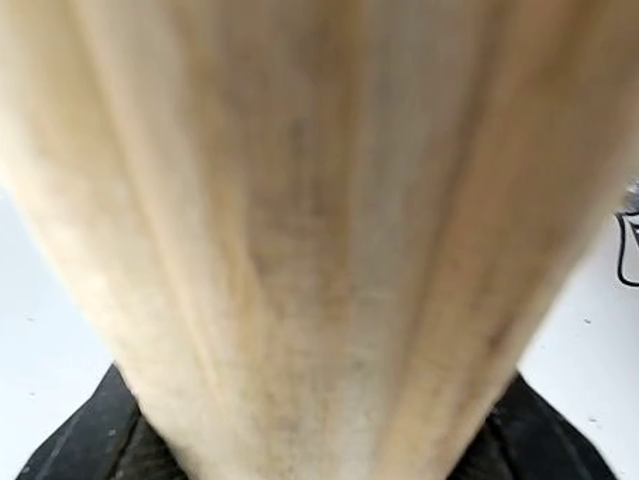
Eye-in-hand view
For the spot at <148, 291> versus the spot at <30, 331>, the deeper object is the spot at <30, 331>.
The distance of the spot at <30, 331> from the spot at <493, 268> is about 41 cm.
The Euclidean distance from the spot at <518, 332> to the spot at <175, 473> measures 5 cm.
The spot at <484, 434> lies at a distance from the spot at <330, 357> of about 3 cm.
In this image, the depth of the spot at <484, 434> is roughly 6 cm.
